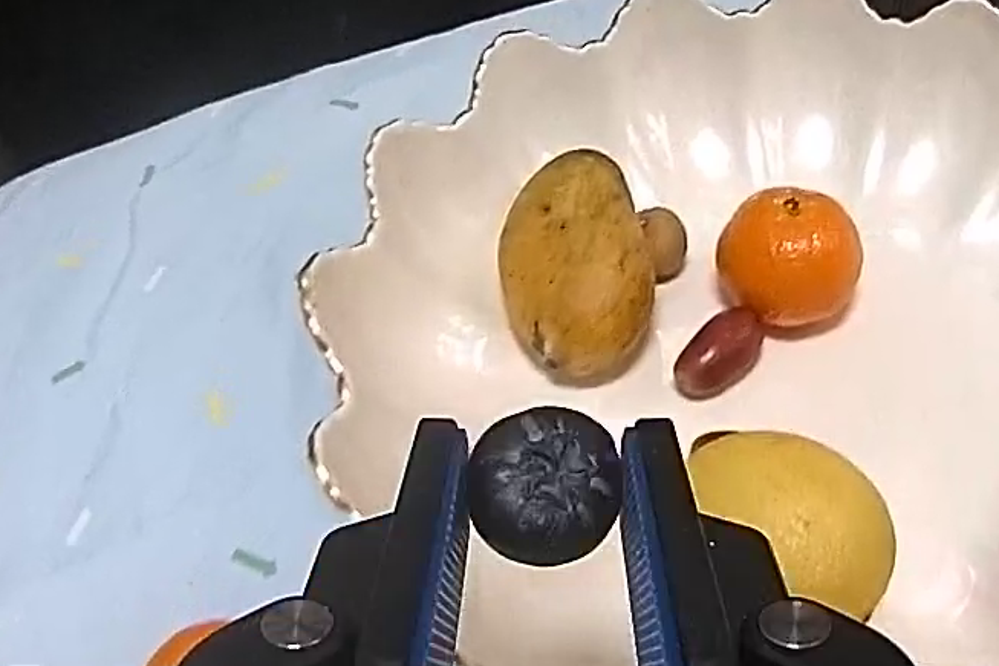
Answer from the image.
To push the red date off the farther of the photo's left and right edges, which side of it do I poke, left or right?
right
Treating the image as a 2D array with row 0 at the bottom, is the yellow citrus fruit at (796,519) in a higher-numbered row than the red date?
no
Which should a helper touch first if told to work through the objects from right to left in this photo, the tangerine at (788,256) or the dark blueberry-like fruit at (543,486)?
the tangerine
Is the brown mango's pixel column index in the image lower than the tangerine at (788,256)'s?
yes
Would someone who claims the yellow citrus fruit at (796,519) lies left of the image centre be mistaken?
yes
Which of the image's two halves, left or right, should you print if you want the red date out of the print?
left
